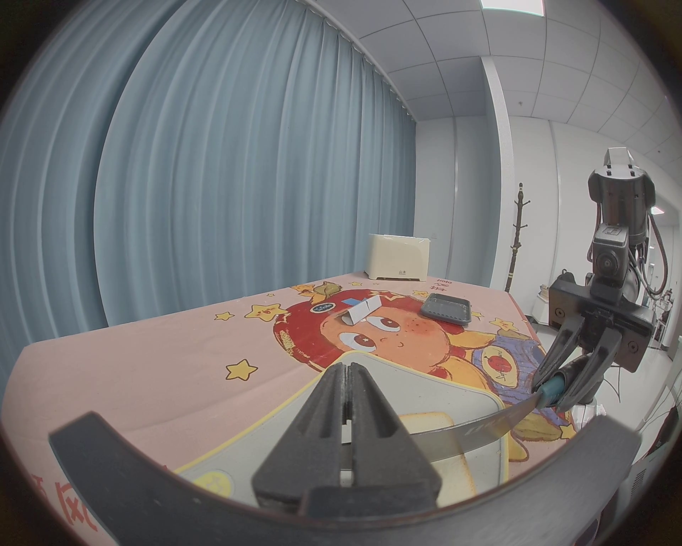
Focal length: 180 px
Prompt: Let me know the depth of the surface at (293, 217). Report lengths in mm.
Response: Around 1064 mm

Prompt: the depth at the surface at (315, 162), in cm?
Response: Around 108.6 cm

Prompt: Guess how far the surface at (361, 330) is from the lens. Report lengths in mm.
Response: Around 297 mm

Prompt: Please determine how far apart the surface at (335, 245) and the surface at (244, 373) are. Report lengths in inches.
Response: Around 49.4 in

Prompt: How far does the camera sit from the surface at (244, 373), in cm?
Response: Around 17.7 cm

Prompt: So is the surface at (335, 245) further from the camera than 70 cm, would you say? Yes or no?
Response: Yes

